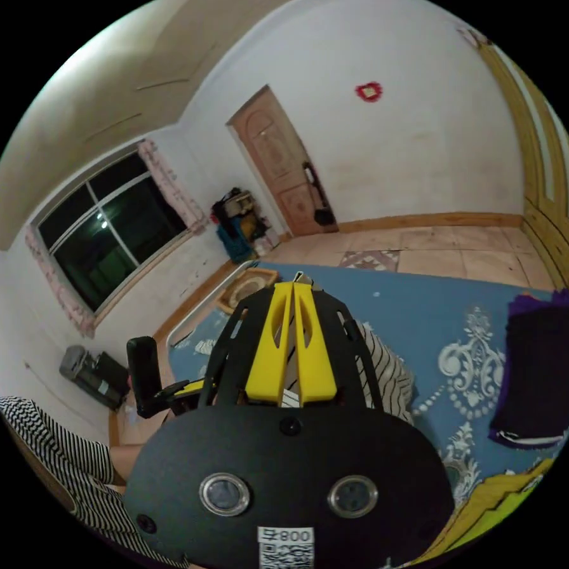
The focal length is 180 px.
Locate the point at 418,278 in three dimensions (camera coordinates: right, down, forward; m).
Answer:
(0.623, -0.031, 0.688)

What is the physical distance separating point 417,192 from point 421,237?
64.5cm

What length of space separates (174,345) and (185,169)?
4.151 m

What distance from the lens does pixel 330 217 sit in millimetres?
2966

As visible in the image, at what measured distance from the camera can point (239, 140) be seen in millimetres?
2897

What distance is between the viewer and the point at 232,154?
3.113 meters

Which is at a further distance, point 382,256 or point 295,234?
point 295,234

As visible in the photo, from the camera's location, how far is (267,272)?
1337 mm

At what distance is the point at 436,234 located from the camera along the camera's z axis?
1.787 meters

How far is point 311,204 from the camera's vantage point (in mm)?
3130

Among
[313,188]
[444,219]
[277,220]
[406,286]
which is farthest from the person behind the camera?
[277,220]

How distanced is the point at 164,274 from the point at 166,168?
241.0cm

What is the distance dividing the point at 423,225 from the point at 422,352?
248.4 centimetres

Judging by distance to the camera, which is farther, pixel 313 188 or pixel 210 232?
pixel 210 232

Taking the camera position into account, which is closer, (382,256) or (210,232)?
(382,256)

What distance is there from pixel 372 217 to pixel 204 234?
3.664 meters

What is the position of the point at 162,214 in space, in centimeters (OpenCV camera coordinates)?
(-291.4, -167.0, 347.4)

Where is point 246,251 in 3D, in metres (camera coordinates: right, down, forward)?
(-0.891, -0.772, 4.015)

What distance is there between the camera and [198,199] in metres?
3.752

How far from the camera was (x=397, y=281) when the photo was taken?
0.765 m

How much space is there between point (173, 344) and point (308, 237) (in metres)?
3.124

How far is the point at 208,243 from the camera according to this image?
13.409ft

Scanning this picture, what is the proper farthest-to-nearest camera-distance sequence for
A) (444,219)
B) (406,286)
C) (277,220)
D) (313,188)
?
(277,220) → (313,188) → (444,219) → (406,286)
